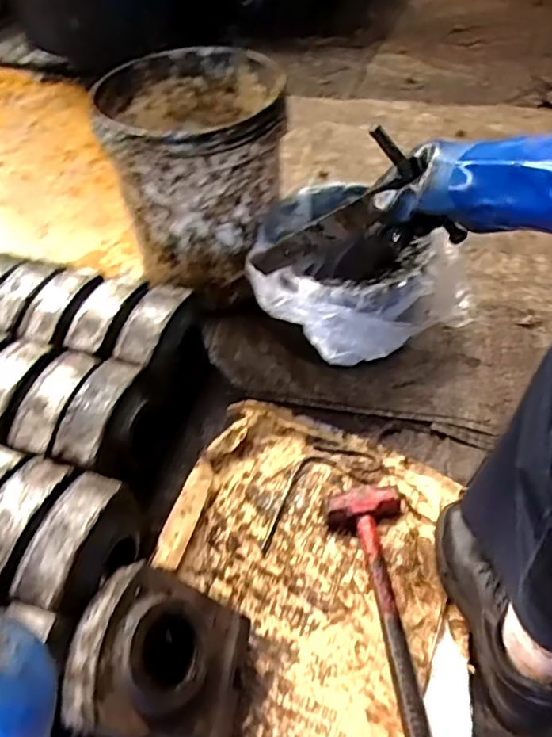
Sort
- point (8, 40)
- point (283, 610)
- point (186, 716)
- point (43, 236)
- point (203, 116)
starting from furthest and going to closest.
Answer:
point (8, 40), point (43, 236), point (203, 116), point (283, 610), point (186, 716)

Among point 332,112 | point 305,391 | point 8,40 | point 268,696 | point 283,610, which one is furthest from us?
point 8,40

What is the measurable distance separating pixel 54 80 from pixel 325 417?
1.25 metres

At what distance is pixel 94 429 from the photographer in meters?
0.70

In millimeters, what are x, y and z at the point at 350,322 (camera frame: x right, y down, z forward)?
(109, -67, 813)

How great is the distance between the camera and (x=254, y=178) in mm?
863

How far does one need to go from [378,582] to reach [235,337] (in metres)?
0.49

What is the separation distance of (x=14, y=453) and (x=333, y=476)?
17.08 inches

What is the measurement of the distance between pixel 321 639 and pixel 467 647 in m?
0.18

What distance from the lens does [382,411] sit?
2.930ft

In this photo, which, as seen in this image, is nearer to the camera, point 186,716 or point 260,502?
point 186,716

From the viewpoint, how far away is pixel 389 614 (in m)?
0.68

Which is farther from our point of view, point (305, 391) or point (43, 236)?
point (43, 236)

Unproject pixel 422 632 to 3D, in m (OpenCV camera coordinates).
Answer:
(0.184, 0.331, 0.685)

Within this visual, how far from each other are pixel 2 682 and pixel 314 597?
1.716 feet

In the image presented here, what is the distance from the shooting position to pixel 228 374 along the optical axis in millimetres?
943

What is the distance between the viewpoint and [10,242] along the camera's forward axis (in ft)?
4.11

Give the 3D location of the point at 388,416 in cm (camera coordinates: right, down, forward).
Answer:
(18.1, 7.7, 88.9)

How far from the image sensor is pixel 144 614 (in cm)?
55.6

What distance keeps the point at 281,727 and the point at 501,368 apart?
2.086 feet

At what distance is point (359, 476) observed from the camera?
82.1 centimetres

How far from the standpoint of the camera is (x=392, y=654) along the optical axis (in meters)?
0.66

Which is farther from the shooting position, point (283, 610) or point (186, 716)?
point (283, 610)
